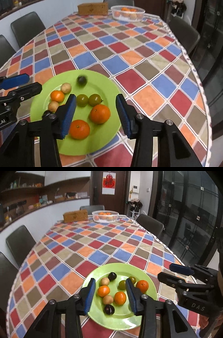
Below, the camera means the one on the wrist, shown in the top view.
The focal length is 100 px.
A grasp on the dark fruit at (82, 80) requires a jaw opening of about 3cm.
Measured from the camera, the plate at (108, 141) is 15cm away.
